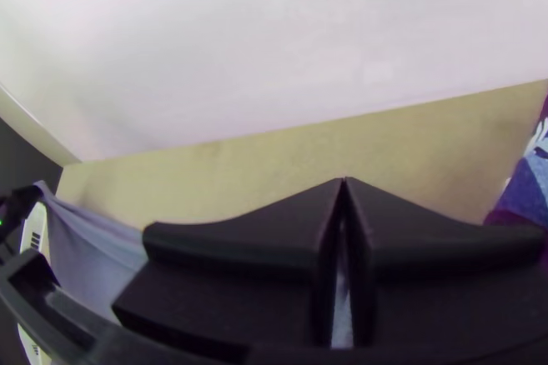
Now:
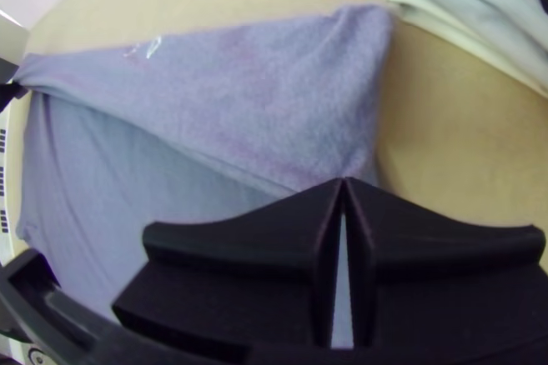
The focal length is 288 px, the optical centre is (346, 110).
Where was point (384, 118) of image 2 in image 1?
out of view
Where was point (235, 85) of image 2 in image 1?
out of view
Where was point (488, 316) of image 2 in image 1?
on the gripper
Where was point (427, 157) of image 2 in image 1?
out of view
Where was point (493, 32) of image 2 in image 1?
out of view
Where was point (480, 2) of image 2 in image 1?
out of view
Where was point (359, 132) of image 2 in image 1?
out of view
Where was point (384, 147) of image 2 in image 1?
out of view
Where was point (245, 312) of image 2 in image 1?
on the gripper
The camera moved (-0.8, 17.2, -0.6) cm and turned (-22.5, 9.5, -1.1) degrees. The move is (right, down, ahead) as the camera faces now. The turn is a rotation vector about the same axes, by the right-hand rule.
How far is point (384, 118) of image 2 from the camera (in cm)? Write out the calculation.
In image 1: out of view, so can't triangulate
Estimated depth ≈ 18.2 cm
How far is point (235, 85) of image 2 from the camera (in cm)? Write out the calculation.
In image 1: out of view, so can't triangulate
Estimated depth ≈ 18.5 cm
